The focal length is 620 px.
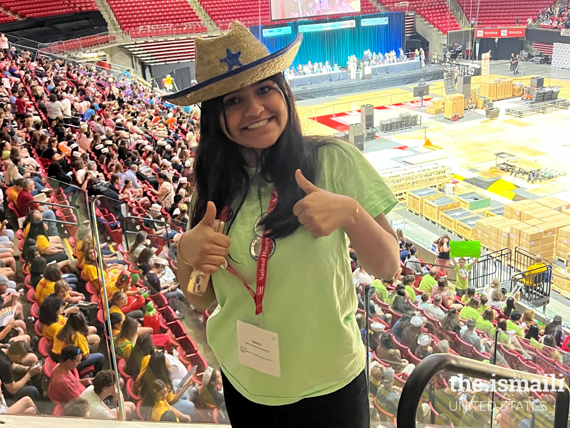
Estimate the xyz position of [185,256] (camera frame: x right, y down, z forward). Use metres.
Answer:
(-0.21, 0.09, 1.32)

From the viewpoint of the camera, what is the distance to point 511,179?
14.0 meters

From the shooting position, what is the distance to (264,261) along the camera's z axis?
1.20 m

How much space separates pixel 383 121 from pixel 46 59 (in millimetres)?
9492

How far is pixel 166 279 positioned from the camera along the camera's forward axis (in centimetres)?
277

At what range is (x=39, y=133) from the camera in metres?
6.98

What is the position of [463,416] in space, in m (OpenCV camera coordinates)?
(0.69, 0.78, 2.39)

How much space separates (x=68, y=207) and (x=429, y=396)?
1863 millimetres

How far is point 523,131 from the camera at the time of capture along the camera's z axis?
692 inches

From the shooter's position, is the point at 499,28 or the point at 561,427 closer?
the point at 561,427

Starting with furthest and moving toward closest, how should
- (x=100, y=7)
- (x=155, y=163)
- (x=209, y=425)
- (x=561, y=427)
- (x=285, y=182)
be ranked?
(x=100, y=7)
(x=155, y=163)
(x=209, y=425)
(x=561, y=427)
(x=285, y=182)

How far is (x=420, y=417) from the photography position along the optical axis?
208cm

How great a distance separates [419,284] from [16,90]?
6.93 m

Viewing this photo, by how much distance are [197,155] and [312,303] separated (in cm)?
44

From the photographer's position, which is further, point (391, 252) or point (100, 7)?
point (100, 7)

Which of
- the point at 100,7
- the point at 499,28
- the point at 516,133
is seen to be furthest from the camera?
the point at 499,28

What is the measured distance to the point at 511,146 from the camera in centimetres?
1621

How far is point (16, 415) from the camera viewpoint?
2.37 meters

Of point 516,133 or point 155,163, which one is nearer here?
point 155,163

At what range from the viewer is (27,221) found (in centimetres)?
327

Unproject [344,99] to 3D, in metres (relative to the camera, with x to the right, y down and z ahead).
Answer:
(2.17, -4.18, 22.68)

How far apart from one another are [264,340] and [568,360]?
6.09ft

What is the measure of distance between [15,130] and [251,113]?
7123mm
